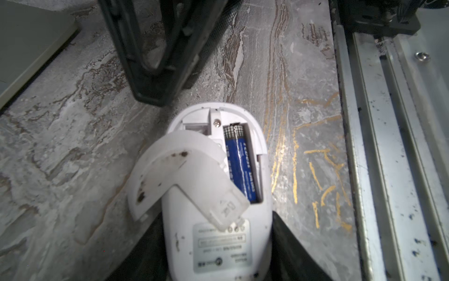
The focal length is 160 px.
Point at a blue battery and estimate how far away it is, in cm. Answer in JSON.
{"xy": [240, 173], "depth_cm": 8.2}
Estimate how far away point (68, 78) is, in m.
0.14
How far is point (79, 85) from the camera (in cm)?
14.0
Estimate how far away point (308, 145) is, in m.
0.12
